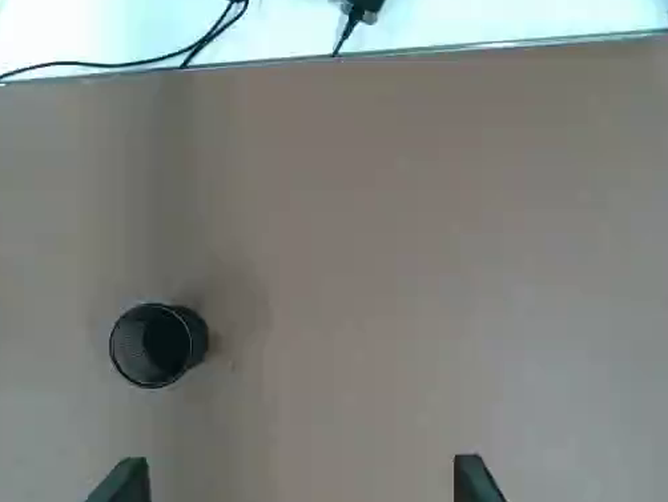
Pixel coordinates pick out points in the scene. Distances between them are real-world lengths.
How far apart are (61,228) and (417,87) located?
483mm

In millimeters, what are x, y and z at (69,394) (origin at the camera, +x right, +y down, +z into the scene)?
(-324, 176, 620)

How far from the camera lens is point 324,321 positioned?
0.636m

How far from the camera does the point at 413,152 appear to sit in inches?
26.03

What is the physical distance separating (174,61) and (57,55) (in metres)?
0.150

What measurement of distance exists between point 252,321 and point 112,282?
0.180 meters

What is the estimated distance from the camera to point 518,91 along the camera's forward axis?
2.205 feet

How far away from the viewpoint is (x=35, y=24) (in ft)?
2.211

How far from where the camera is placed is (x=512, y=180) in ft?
2.162

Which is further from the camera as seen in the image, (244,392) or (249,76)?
(249,76)

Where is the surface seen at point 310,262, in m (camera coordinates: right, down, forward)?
(-0.029, 0.015, 0.644)

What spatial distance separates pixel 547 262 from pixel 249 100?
430 millimetres

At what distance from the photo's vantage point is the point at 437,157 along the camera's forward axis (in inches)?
26.02

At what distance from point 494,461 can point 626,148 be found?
1.417 ft

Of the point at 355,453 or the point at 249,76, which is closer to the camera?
the point at 355,453

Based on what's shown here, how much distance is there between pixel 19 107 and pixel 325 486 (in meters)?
0.611

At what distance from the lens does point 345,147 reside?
66.0cm

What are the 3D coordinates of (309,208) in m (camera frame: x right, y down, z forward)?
(-0.031, -0.053, 0.651)

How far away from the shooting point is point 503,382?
63.1 centimetres

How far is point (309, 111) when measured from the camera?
2.181 feet
